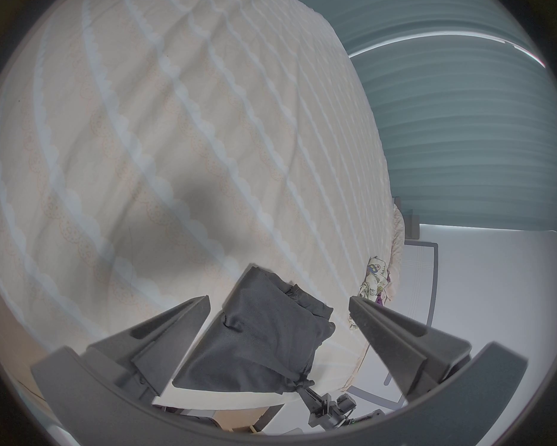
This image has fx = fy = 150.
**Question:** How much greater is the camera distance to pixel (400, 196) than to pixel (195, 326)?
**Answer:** About 1306 millimetres.

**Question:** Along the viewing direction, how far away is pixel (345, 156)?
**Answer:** About 404 millimetres.

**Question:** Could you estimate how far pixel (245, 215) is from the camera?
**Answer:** About 190 millimetres.

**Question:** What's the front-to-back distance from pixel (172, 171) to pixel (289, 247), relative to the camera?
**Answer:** About 120 millimetres.

